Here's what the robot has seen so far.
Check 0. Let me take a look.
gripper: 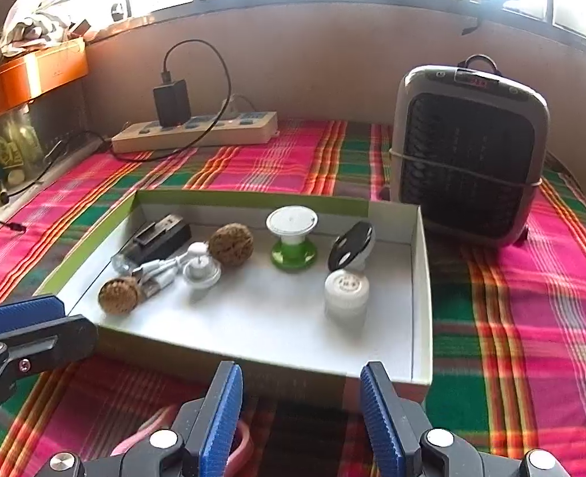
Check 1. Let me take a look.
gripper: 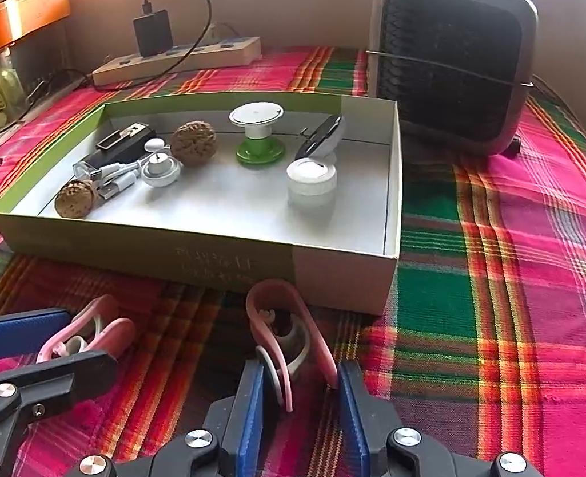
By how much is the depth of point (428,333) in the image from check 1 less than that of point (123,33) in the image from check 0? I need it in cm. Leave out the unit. 36.9
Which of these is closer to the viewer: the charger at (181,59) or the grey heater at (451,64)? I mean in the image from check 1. grey heater
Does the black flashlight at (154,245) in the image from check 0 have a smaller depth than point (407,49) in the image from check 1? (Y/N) N
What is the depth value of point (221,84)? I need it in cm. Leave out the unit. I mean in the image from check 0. 53.2
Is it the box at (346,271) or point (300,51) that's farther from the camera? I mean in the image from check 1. point (300,51)
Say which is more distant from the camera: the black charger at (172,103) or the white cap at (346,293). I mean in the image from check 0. black charger
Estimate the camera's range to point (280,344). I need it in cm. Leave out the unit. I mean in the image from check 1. 12.2
